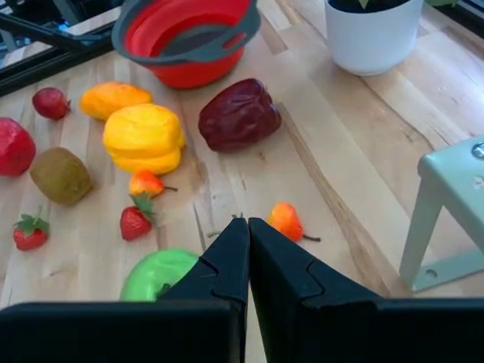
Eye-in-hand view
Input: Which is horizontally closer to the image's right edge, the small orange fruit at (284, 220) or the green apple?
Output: The small orange fruit
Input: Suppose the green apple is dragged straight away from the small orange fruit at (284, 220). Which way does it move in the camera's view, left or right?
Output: Left
